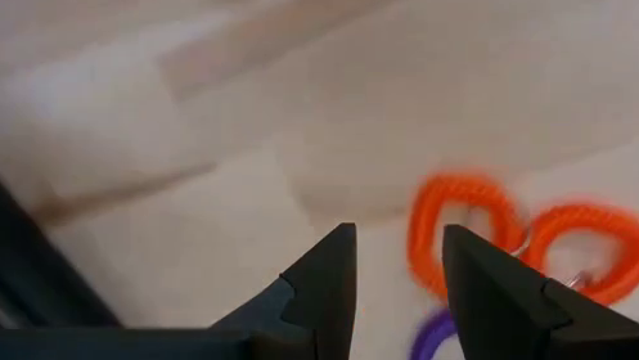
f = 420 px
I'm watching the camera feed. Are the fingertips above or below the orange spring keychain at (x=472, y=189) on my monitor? The fingertips appear below the orange spring keychain at (x=472, y=189) in the image.
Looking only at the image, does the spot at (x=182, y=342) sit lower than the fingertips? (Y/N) Y.
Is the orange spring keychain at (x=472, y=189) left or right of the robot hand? Right for the orange spring keychain at (x=472, y=189).
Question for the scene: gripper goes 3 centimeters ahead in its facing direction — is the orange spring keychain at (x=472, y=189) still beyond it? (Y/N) Y.
